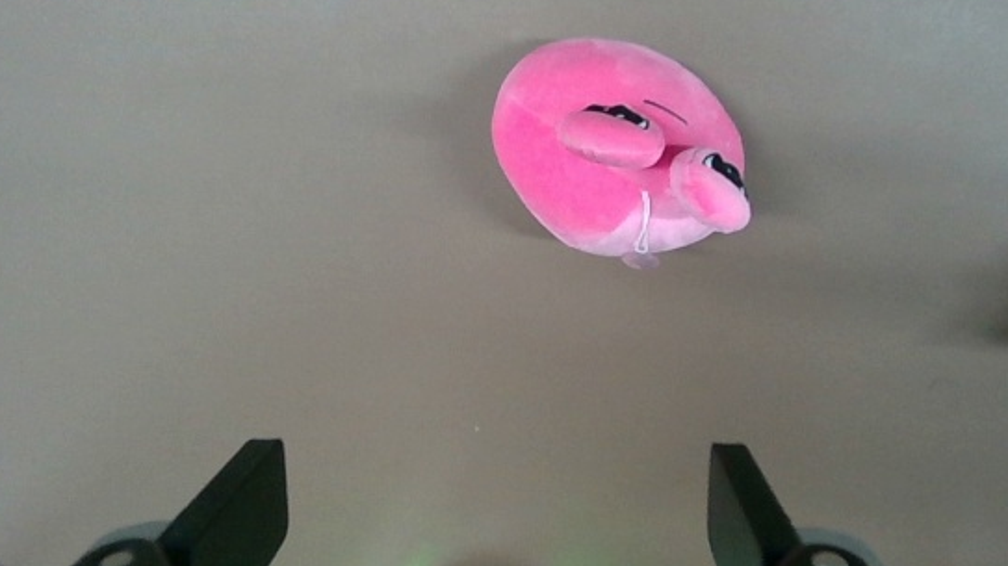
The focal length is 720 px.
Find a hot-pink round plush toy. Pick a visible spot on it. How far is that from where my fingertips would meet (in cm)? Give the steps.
Where the fingertips would meet: at (498, 489), depth ≈ 16.4 cm
Hot-pink round plush toy: at (619, 149), depth ≈ 40.2 cm
Forward = object depth - fingertip depth = 40.2 - 16.4 = 23.8 cm
Right of the fingertips ≈ 5.3 cm
Down from the fingertips ≈ -10.0 cm
Straight-line distance = √(forward² + right² + down²) = √(23.8² + 5.3² + (-10.0)²) = 26.4 cm
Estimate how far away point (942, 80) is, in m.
0.573
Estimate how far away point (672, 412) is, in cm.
65.4
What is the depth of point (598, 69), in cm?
47.9
